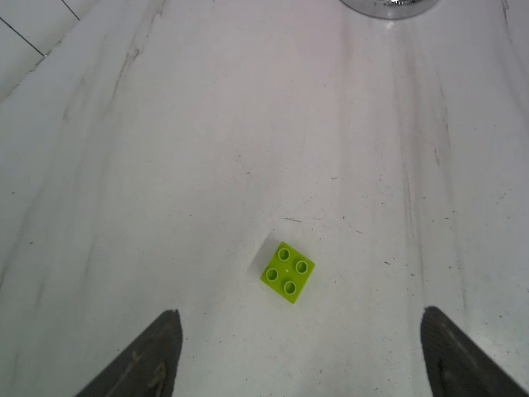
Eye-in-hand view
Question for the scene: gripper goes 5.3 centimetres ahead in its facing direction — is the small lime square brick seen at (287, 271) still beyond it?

Yes

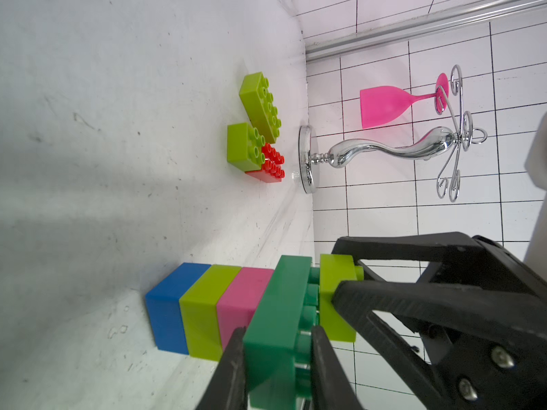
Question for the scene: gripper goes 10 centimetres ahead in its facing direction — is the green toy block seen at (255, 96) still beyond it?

Yes

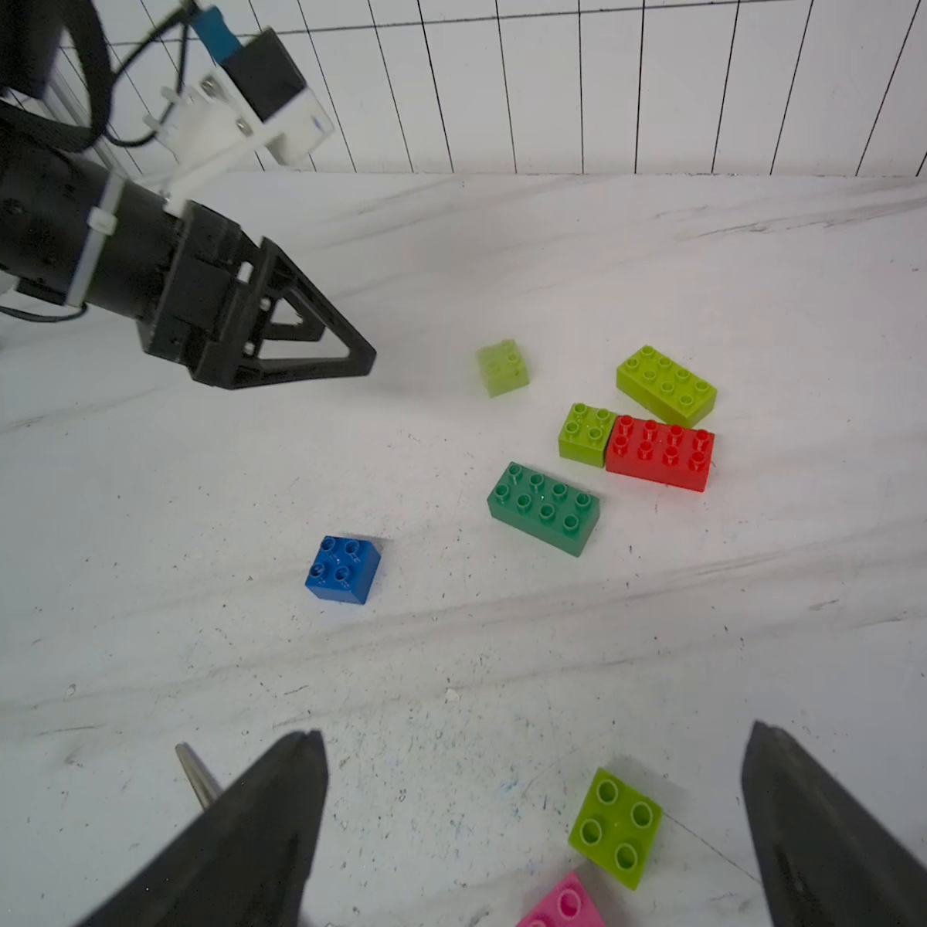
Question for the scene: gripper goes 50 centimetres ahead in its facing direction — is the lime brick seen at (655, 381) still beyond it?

No

